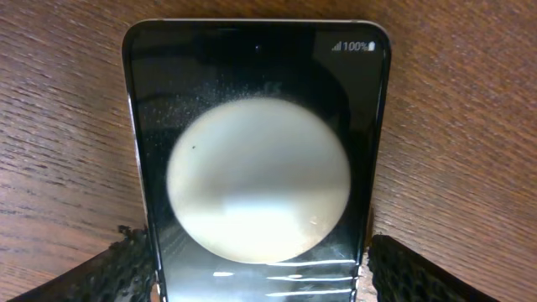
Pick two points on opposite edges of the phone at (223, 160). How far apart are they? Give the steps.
Real size ≈ 7.4 cm
Edge pixels: (138, 160), (375, 160)
Size in pixels = 375 - 138 = 237 px
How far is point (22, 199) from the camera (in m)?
0.091
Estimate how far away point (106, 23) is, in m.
0.076
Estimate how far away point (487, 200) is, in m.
0.100
